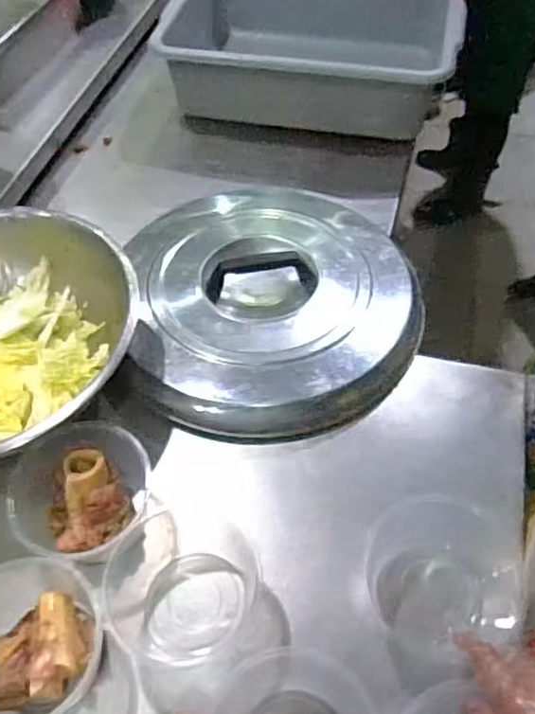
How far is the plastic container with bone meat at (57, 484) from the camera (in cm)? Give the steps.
Endpoints: (7, 489), (148, 489)
True size ≈ 15.2 cm
Size in the image = 148 − 7 = 141 px
Focal length ≈ 620 px
Depth = focal length × true size / size in the image = 620 × 15.2 / 141 = 66.8 cm
